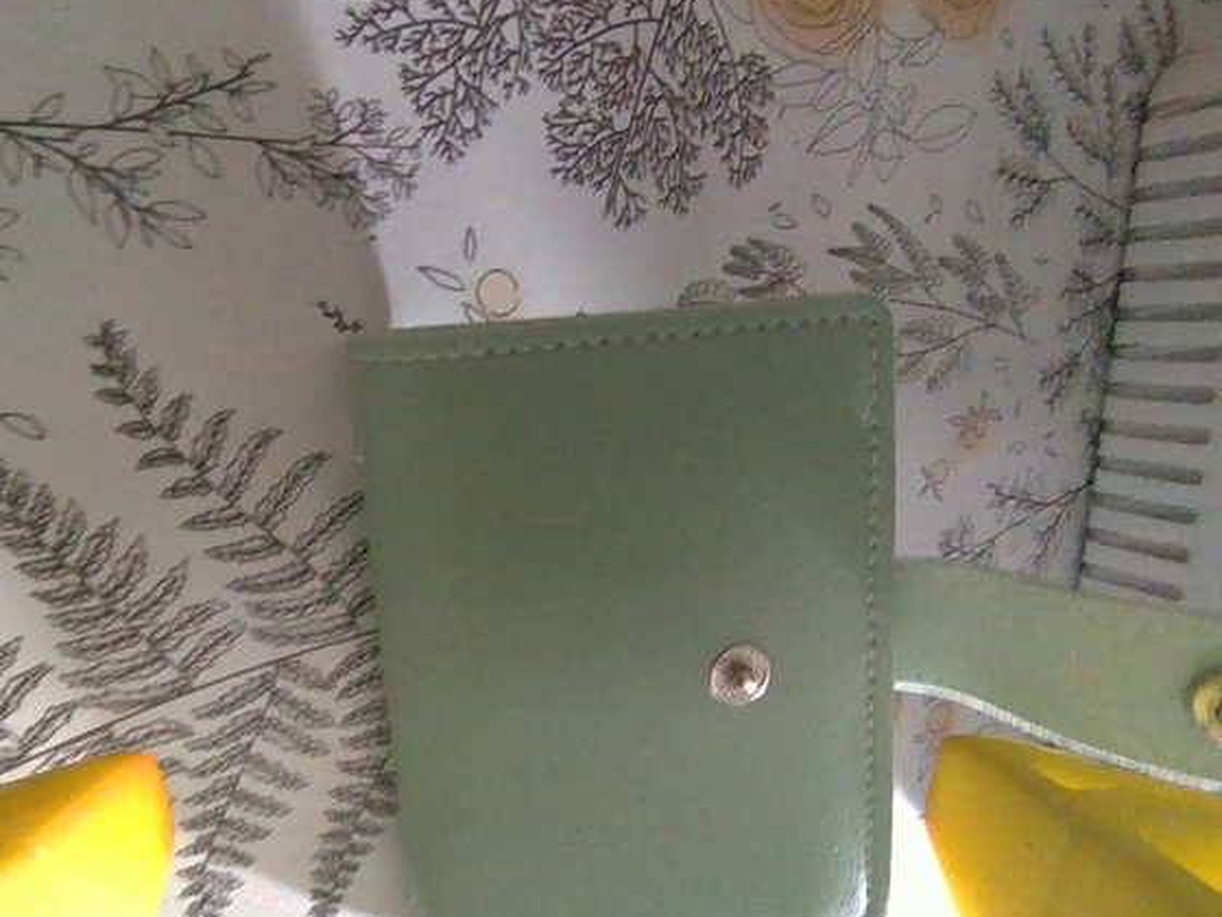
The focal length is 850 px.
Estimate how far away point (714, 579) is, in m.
0.119
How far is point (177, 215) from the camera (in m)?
0.109
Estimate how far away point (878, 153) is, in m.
0.169
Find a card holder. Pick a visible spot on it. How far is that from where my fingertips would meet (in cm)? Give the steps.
Where the fingertips would meet: at (547, 788), depth ≈ 9.4 cm
Card holder: at (623, 642), depth ≈ 12.0 cm
Forward = object depth − fingertip depth = 12.0 − 9.4 = 2.6 cm
Right of the fingertips ≈ 1.1 cm
Down from the fingertips ≈ -1.1 cm
Straight-line distance = √(forward² + right² + down²) = √(2.6² + 1.1² + (-1.1)²) = 3.0 cm
